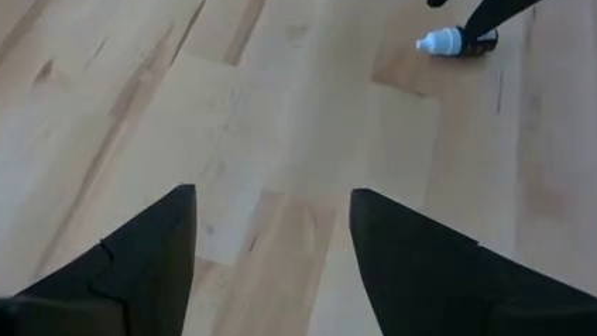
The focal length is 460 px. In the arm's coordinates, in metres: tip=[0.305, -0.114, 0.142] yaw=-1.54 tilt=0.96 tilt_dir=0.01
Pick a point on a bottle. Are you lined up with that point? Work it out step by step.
Bottle: pixel (456, 40)
Where the gripper would land if lowered vertically: (248, 325)
Gap right in the image: about 0.134 m
Gap up in the image: about 0.163 m
Image right, in the arm's axes = (cos(yaw), sin(yaw)) = (cos(-1.54), sin(-1.54)) = (0.031, -1.000)
Image up, in the arm's axes = (-sin(yaw), cos(yaw)) = (1.000, 0.031)
Move = gap right * image right + gap up * image up = 0.134 * (0.031, -1.000) + 0.163 * (1.000, 0.031) = (0.167, -0.129) m
Target = tip + move = (0.305, -0.114) + (0.167, -0.129) = (0.472, -0.243) m
Distance to move = sqrt(0.167^2 + (-0.129)^2) = 0.211 m
Lined up (within 0.02 m)? 0.211 >= 0.02, so no
